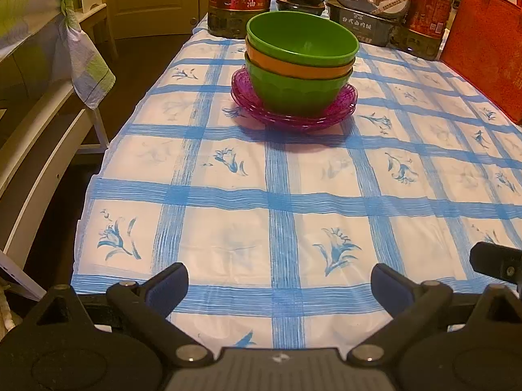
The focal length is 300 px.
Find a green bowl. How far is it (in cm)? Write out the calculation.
Location: (284, 95)
Edges: (251, 82), (337, 94)
Size in the image = √((337 - 251)² + (94 - 82)²) = 87 px
True size ≈ 11.4 cm
Distance = focal length × true size / size in the image = 300 × 11.4 / 87 = 39.3 cm
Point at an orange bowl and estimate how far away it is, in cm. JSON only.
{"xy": [280, 67], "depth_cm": 33.3}
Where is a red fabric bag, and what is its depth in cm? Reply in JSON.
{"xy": [500, 47], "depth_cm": 55.2}
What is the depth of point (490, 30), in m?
0.561
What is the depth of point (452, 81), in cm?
66.2
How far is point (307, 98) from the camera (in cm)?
36.5
